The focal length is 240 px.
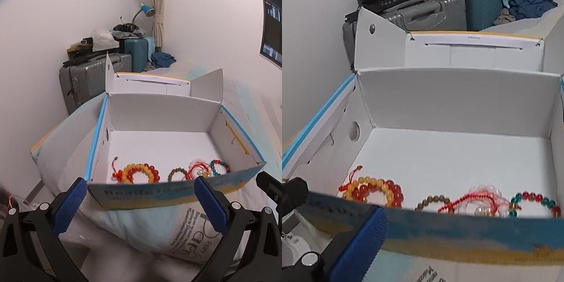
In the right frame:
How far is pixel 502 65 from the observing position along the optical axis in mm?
532

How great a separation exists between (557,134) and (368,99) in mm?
320

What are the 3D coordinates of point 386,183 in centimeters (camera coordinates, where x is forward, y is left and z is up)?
(34.9, 5.4, -6.0)

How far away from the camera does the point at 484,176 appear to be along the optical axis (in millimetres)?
340

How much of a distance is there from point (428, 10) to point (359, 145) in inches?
23.81

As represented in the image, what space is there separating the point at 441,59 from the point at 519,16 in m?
0.659

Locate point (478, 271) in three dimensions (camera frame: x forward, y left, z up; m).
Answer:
(0.242, -0.055, -0.147)

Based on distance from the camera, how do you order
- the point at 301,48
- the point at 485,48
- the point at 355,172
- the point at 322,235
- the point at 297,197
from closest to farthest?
the point at 297,197 → the point at 322,235 → the point at 355,172 → the point at 485,48 → the point at 301,48

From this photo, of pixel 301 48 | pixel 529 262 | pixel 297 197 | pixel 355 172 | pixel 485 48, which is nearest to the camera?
pixel 297 197

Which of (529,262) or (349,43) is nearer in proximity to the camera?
(529,262)

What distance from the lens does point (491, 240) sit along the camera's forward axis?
198mm

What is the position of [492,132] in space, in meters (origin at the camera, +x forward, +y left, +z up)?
(0.399, -0.118, 0.014)

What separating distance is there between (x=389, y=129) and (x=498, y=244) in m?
0.310

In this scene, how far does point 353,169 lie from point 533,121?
0.308 metres

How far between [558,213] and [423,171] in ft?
0.662

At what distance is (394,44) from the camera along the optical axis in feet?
1.748

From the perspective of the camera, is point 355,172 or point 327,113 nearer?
point 327,113

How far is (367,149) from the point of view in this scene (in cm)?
42.9

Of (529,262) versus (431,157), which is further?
(431,157)

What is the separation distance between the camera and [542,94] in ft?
1.072

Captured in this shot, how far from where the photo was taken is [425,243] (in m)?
0.232

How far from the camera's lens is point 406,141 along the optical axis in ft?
1.401

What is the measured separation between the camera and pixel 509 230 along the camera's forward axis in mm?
178
